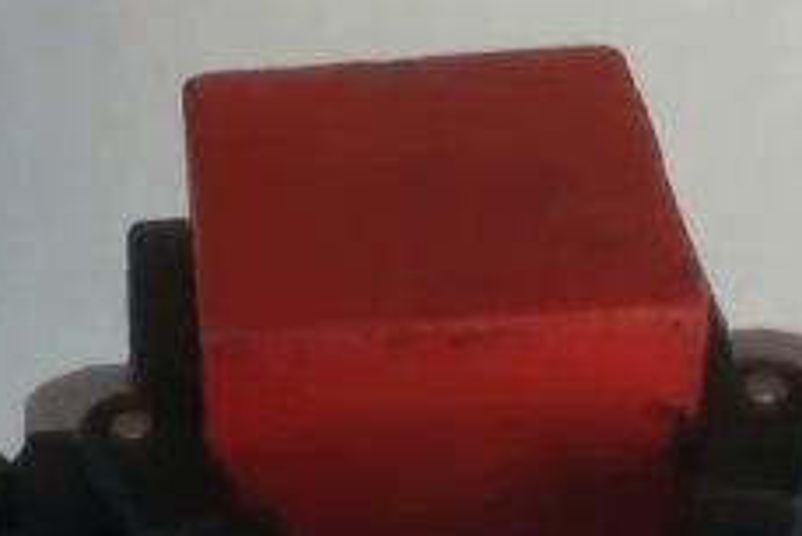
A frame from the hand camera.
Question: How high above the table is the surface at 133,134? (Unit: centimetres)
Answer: 0.0

